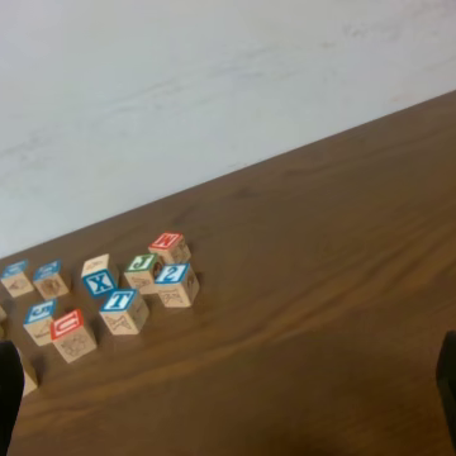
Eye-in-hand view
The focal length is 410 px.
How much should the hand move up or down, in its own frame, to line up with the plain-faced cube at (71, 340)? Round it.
down: 0.17 m
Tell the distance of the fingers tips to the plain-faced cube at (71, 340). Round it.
0.31 m
